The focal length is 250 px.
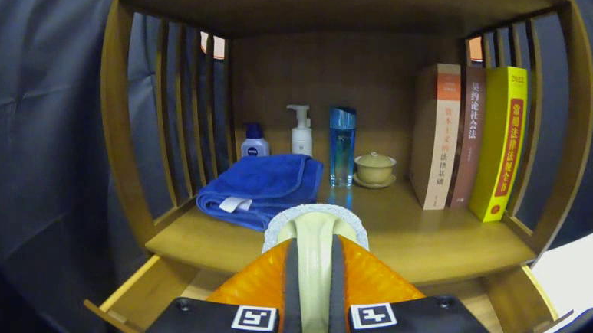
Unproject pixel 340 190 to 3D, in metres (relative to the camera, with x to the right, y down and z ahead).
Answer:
(0.092, 0.058, 0.520)

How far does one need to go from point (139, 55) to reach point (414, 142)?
1074 millimetres

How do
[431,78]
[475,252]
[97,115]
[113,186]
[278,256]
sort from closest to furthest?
[278,256] < [475,252] < [431,78] < [97,115] < [113,186]

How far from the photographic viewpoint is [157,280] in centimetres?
30.0

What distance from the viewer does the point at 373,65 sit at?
0.494 m

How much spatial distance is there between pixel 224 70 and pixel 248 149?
21.9 centimetres

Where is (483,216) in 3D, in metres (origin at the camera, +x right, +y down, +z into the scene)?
(0.304, 0.106, 0.324)

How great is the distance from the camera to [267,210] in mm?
359

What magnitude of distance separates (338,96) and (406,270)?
42.8cm

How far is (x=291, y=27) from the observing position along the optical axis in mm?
451

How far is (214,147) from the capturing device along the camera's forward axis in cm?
51.3

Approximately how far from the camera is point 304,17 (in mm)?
388

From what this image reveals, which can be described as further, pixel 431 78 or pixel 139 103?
pixel 139 103

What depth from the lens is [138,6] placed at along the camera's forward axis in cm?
24.5

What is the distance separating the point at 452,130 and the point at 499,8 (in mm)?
256

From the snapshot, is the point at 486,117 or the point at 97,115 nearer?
the point at 486,117

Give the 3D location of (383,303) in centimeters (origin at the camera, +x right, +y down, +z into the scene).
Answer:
(2.8, 5.5, 7.0)

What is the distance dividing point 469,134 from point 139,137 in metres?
1.082

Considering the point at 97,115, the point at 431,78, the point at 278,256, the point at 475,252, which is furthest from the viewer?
the point at 97,115

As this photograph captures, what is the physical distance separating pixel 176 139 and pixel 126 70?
173 millimetres

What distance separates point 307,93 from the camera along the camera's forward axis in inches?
21.38

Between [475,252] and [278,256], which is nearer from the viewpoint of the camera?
[278,256]

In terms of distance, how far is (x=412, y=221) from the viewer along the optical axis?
0.370 meters
